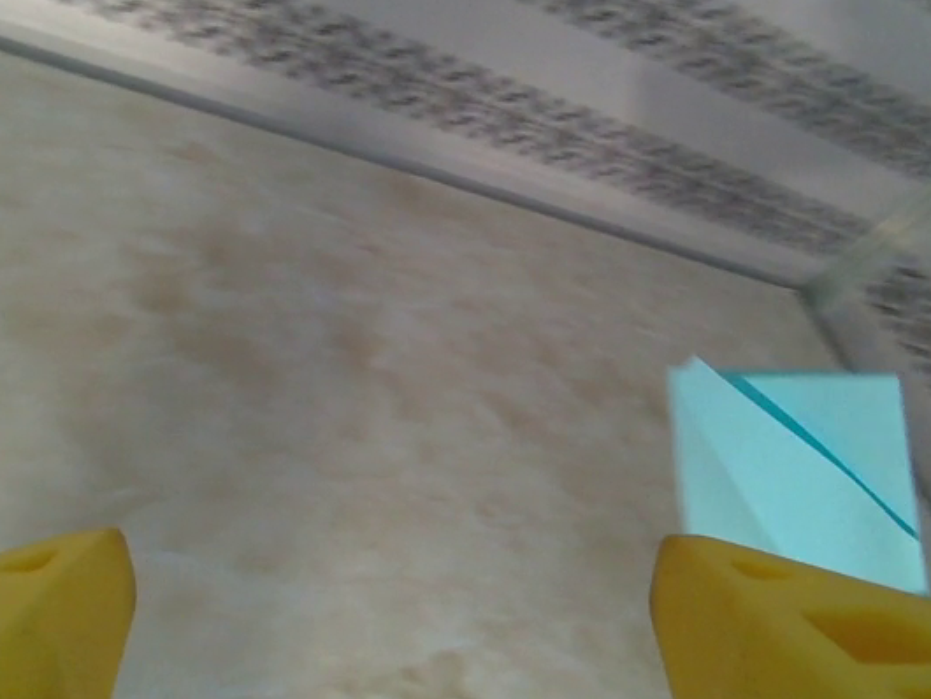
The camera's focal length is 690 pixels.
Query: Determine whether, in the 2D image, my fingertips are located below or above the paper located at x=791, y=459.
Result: below
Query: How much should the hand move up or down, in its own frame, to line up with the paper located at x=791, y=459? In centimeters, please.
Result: down 9.2
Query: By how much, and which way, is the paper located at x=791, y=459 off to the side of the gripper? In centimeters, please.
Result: right 15.3
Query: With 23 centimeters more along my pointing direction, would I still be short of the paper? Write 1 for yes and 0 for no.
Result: 0
